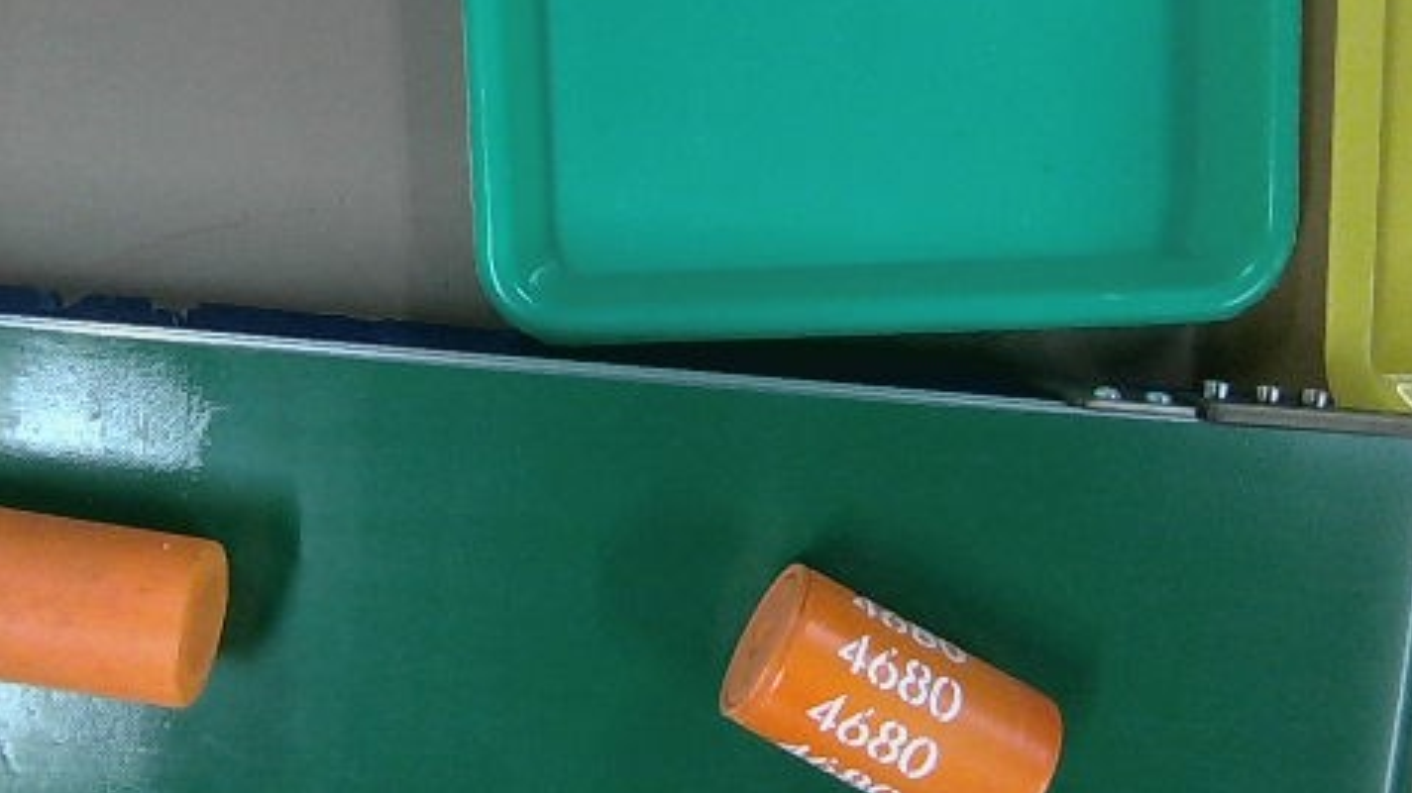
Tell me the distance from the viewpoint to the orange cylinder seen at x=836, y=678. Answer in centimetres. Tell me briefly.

36.5 centimeters.

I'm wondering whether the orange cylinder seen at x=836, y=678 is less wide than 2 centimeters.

no

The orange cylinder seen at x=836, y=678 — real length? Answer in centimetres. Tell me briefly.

close to 9.1 centimeters

